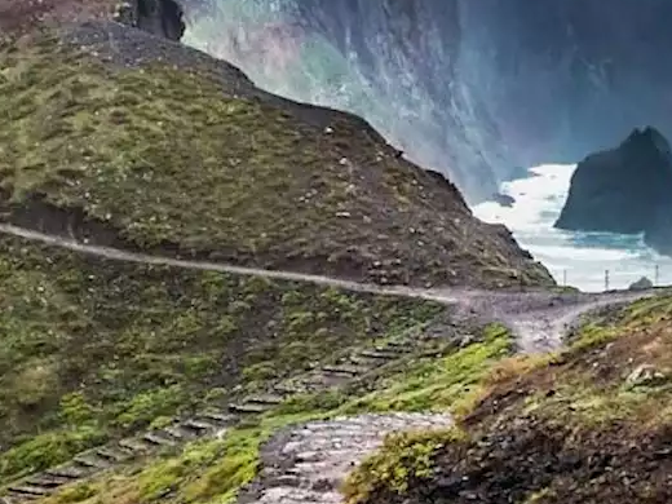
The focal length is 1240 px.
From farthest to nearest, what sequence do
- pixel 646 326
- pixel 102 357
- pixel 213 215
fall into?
pixel 213 215, pixel 102 357, pixel 646 326

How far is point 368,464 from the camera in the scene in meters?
15.1

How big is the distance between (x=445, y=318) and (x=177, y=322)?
9.36 meters

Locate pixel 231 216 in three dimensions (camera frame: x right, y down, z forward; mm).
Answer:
(-3973, -1340, 47247)

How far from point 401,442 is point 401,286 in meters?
25.9

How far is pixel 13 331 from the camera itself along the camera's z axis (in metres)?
40.1

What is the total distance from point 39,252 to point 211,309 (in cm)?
837

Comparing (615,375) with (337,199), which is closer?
(615,375)

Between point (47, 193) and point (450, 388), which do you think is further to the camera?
point (47, 193)

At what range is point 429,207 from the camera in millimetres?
49933

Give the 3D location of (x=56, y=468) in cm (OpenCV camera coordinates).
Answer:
(-704, 545, 3080)

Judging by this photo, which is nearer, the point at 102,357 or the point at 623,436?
the point at 623,436

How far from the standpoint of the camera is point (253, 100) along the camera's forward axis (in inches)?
2258

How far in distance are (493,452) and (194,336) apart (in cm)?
2578

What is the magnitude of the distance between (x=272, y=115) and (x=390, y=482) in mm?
42257

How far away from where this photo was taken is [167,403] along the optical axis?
34.3m

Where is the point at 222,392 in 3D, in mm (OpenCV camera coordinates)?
(-3132, 3885, 34054)

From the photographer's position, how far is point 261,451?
20889mm

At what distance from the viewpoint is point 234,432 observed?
2713 cm

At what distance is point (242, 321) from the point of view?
3939cm

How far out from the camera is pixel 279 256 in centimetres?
4398

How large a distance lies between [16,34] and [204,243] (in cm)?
2629

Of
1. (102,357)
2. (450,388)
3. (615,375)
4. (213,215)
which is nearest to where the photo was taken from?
(615,375)
